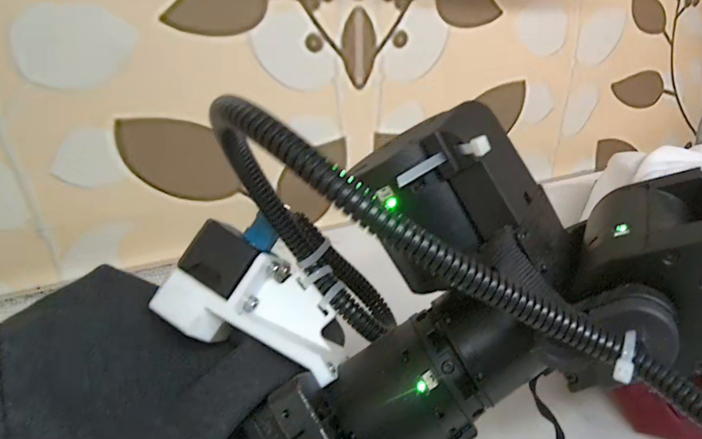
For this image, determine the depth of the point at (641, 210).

227 millimeters

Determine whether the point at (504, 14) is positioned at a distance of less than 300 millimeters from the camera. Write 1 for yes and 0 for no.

0

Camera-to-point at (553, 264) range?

235 millimeters

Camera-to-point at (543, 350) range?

204 millimeters

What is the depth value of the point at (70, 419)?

243 millimeters

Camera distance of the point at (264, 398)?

246 millimeters

